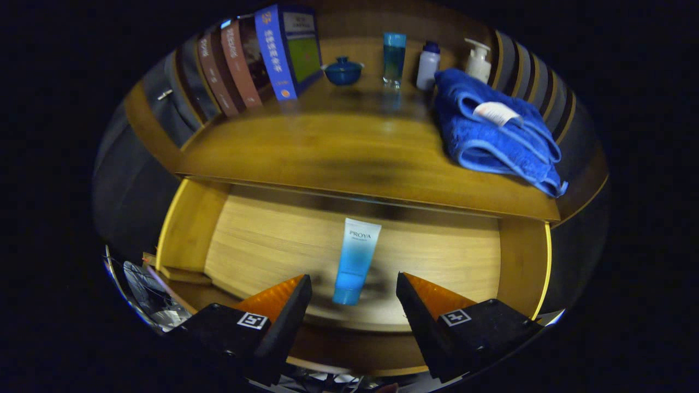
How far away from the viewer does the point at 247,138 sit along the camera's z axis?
0.641ft

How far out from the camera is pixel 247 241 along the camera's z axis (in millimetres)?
238

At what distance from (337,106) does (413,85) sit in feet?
0.608

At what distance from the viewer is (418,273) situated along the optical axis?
8.08 inches

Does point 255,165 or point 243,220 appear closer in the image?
point 255,165

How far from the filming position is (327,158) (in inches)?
6.61

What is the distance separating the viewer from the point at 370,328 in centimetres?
17.3

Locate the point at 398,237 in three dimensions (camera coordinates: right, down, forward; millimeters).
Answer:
(61, 51, 229)

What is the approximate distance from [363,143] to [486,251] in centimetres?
24.6

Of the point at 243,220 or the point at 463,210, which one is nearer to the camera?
the point at 463,210

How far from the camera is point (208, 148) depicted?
190mm

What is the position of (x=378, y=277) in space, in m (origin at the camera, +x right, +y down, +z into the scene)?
(0.032, 0.107, 0.206)

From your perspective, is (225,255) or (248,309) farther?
(225,255)

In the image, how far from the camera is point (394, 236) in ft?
0.756

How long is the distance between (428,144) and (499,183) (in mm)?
95

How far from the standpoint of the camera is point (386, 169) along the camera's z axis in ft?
0.513
